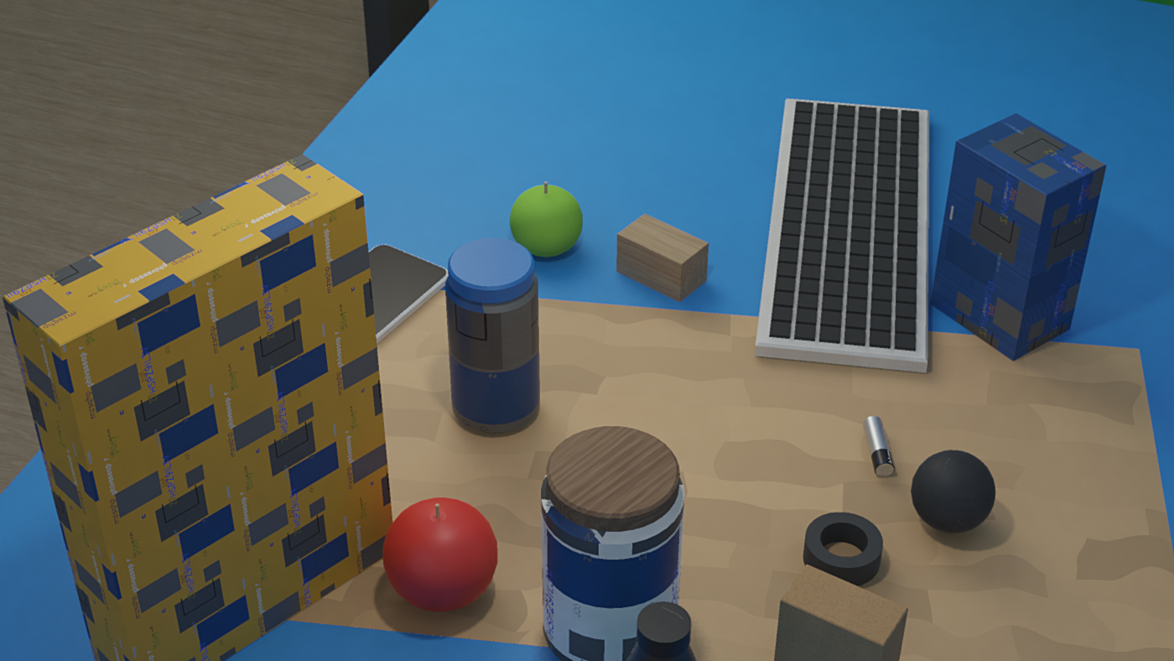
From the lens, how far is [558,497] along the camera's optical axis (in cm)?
106.2

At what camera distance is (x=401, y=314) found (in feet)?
4.630

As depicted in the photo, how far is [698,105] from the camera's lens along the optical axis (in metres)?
1.666

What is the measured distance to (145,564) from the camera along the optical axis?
3.460 ft

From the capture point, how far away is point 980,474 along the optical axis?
1210 millimetres

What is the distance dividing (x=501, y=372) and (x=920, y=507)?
304 millimetres

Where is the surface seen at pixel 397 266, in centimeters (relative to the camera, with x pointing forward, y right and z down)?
(145.9, -15.3, -5.2)

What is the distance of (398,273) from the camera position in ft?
4.761

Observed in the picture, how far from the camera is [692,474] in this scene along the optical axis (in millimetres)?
1284

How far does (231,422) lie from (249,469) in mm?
42

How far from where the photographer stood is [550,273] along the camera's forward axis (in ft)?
4.812

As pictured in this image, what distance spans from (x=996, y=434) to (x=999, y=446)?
13 millimetres

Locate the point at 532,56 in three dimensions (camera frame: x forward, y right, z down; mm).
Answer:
(1732, -53, -263)

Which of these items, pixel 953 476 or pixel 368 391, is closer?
pixel 368 391

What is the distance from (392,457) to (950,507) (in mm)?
394

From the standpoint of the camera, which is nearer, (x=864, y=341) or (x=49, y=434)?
(x=49, y=434)

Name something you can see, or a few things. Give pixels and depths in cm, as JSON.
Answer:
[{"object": "jar", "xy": [493, 335], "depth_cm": 125.1}, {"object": "ball", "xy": [953, 491], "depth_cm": 120.3}]

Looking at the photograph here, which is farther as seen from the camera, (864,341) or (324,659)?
(864,341)
